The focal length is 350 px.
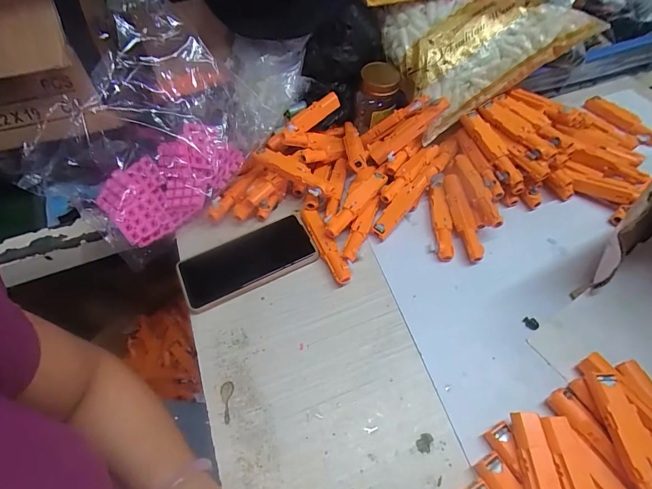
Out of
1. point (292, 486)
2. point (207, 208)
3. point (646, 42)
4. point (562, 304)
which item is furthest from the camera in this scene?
point (646, 42)

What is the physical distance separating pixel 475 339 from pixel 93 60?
53.4cm

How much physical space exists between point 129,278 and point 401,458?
0.703 m

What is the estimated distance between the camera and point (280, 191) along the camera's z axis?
48.1 centimetres

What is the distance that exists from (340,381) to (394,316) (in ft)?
0.311

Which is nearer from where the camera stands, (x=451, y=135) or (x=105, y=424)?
(x=105, y=424)

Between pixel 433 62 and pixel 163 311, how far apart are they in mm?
733

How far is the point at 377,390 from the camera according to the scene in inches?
13.88

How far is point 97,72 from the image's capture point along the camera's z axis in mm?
409

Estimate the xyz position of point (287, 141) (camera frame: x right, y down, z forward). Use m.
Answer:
(-0.052, -0.138, 0.465)

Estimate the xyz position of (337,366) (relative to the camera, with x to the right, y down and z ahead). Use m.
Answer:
(0.012, 0.129, 0.367)

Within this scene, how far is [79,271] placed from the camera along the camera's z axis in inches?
30.16

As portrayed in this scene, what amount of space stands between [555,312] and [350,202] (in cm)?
26.1

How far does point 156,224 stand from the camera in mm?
454

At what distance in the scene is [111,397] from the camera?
0.298 metres

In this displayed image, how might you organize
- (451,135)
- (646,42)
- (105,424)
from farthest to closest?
(646,42)
(451,135)
(105,424)

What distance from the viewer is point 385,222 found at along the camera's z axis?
0.444m

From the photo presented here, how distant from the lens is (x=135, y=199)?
0.456 metres

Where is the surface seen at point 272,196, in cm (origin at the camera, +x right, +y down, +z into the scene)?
(-7.1, -6.4, 46.5)

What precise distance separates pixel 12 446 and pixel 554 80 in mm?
774

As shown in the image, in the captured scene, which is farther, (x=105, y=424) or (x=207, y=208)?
(x=207, y=208)

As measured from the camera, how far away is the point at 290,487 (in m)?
0.311

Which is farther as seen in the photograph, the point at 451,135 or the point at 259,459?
the point at 451,135
